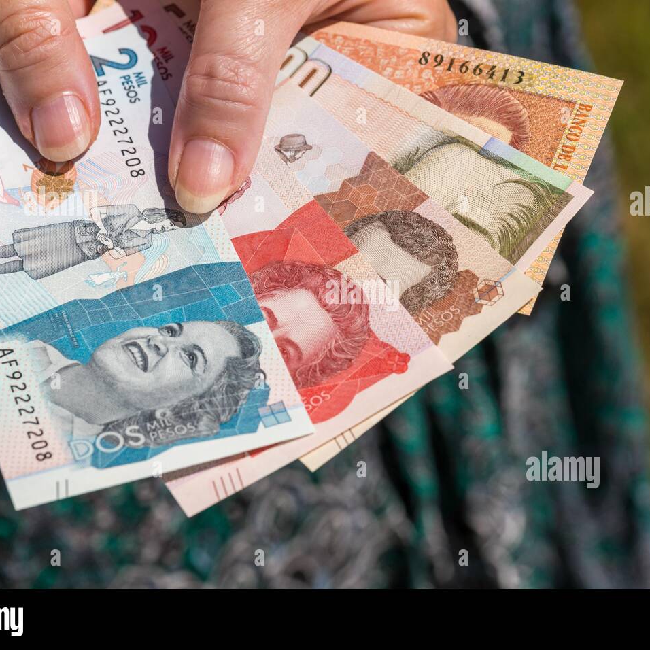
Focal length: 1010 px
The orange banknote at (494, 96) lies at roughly 22.8 cm from the camera.
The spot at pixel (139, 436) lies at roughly 18.6 cm from the camera.
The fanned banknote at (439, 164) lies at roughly 21.9 cm from the camera.
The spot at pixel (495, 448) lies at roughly 23.1 cm from the camera.
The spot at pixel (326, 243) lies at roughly 20.7 cm from the camera.
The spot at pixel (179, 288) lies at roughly 19.9 cm from the camera.
